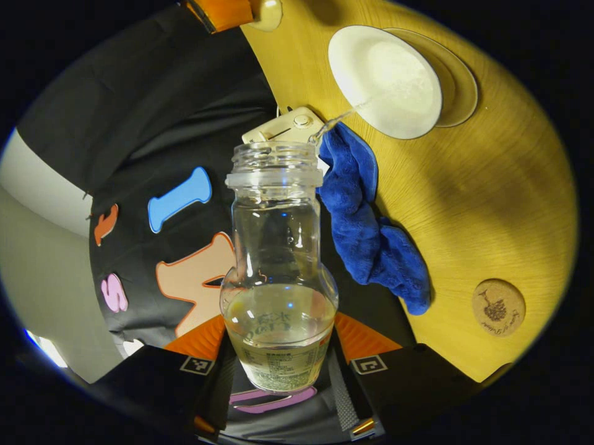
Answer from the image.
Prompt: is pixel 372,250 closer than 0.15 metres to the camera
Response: no

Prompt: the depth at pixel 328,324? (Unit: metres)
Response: 0.084 metres

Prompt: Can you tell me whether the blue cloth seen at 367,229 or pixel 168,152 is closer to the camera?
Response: the blue cloth seen at 367,229

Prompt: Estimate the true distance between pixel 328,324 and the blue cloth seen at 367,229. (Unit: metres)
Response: 0.206 metres

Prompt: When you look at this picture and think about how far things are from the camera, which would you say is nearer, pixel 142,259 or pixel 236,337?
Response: pixel 236,337

